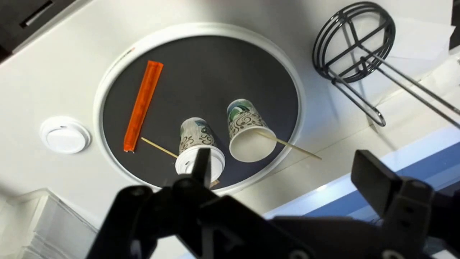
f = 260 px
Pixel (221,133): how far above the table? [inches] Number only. 0.6
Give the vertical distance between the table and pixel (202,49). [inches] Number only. 0.7
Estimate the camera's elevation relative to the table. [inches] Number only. 18.5
